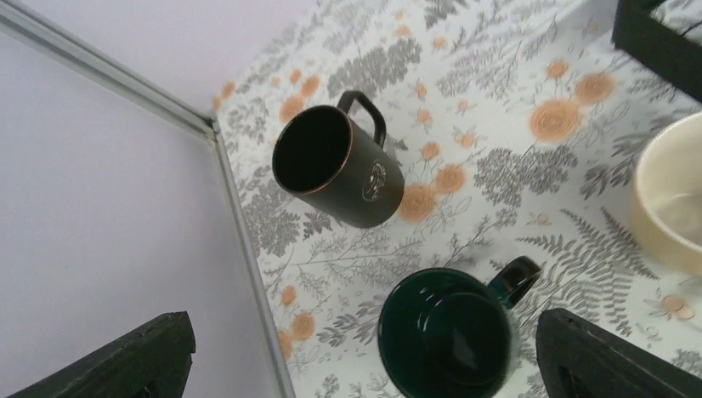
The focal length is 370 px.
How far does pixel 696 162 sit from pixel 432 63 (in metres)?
0.261

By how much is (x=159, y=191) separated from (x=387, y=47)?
1.122ft

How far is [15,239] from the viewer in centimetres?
29.9

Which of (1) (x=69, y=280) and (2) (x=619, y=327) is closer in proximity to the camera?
(2) (x=619, y=327)

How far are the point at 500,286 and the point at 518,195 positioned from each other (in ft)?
0.374

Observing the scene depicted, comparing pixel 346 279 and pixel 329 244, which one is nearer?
pixel 346 279

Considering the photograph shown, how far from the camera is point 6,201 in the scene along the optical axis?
0.311 meters

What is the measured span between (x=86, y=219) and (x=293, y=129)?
0.743 feet

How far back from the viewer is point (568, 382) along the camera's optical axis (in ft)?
0.264

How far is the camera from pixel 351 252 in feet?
1.274

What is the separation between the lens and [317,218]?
0.425 metres

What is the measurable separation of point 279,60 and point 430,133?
29.4 cm

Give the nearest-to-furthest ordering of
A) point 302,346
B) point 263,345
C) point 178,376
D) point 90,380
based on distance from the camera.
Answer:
point 90,380
point 178,376
point 302,346
point 263,345

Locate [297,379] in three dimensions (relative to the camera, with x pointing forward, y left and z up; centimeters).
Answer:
(37.2, 5.4, -18.3)

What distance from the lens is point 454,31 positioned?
413 millimetres

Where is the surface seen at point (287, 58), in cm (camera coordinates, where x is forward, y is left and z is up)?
(54.9, 9.5, 21.0)

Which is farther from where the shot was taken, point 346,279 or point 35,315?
point 346,279

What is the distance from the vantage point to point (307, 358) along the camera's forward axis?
374 millimetres

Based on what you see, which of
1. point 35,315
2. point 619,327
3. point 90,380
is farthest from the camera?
point 35,315

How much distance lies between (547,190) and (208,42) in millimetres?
499

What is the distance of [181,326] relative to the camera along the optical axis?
0.092m

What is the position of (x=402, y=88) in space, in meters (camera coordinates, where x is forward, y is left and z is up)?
(0.424, -0.059, 0.127)

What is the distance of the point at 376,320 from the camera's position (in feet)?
1.153
